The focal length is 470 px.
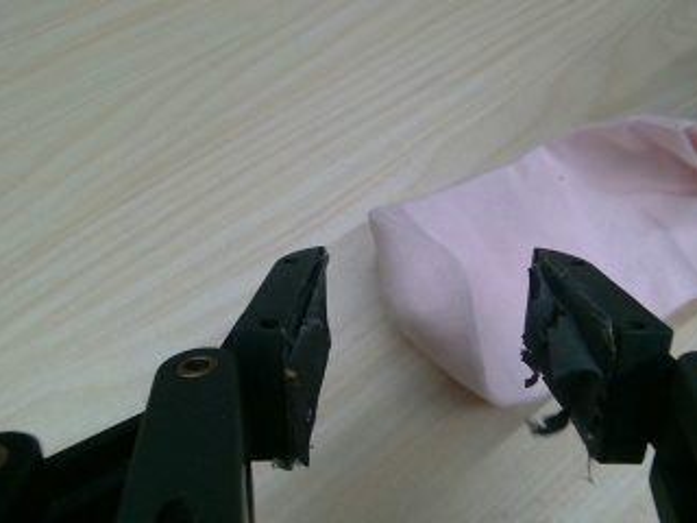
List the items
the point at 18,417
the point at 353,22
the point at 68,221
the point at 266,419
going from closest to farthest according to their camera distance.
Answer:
the point at 266,419, the point at 18,417, the point at 68,221, the point at 353,22

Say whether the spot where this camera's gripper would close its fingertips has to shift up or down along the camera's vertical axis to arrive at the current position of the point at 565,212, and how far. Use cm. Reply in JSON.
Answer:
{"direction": "up", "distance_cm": 2.6}

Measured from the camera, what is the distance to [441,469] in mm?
142

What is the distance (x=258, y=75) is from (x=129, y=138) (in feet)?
0.202

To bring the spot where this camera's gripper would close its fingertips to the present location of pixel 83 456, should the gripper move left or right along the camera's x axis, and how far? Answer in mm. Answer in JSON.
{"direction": "left", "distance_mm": 55}

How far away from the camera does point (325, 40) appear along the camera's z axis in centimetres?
22.5

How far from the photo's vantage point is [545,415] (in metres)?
0.145

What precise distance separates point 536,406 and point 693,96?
0.157m

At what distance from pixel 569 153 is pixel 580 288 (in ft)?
0.382

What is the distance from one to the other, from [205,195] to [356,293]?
0.073 meters

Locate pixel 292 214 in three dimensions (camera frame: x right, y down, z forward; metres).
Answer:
(-0.021, -0.018, 0.184)

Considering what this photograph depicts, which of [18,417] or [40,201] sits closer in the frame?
[18,417]

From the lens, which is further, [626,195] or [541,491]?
[626,195]

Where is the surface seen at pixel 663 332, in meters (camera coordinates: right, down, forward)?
(0.047, 0.011, 0.066)

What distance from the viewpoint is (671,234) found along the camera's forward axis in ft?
0.544

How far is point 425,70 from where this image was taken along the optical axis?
0.695ft

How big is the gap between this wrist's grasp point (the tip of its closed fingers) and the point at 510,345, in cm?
5.5

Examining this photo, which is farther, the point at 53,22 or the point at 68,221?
the point at 53,22

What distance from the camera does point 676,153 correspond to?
0.162 metres

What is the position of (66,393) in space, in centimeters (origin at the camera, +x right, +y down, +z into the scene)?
(-9.2, 4.3, 16.2)

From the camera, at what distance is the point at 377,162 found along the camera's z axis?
0.192 m

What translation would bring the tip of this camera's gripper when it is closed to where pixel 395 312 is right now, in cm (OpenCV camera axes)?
(-0.4, 0.9, 4.0)

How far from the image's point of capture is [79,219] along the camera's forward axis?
0.626 ft

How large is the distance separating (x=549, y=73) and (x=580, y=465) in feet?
0.537

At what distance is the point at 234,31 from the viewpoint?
0.231 m

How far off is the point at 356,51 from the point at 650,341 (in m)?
0.193

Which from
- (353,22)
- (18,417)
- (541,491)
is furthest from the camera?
(353,22)
